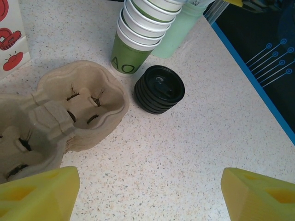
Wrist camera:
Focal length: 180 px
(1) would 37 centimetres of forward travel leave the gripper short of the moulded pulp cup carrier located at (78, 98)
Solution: No.
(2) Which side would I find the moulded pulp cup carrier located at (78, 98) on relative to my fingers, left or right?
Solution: Left.
